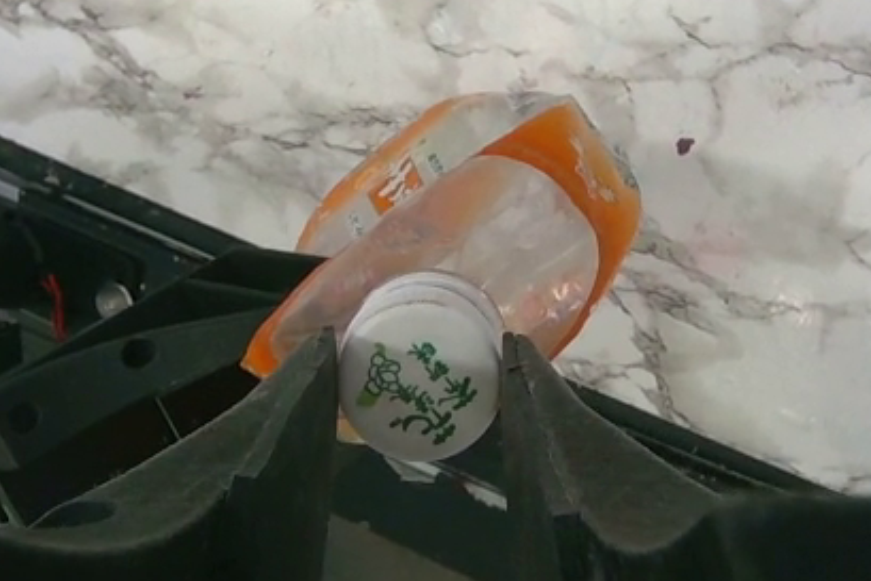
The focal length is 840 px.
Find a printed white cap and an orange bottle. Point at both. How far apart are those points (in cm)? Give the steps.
Printed white cap: at (416, 399), depth ≈ 14.6 cm
Orange bottle: at (473, 230), depth ≈ 19.7 cm
Offset across the image ≈ 3.2 cm
Depth offset = 19.7 − 14.6 = 5.1 cm
Total distance = √(offset across the image² + depth offset²) = √(3.2² + 5.1²) = 6.0 cm
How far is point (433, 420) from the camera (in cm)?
14.7
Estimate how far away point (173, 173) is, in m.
0.525
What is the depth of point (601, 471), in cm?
8.4
